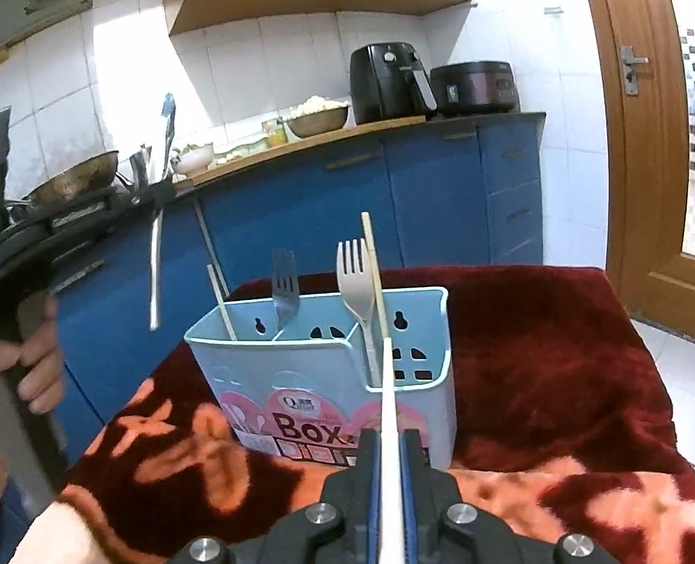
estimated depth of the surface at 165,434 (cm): 32.9
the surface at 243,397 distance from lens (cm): 26.1
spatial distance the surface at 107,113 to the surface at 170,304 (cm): 73.1
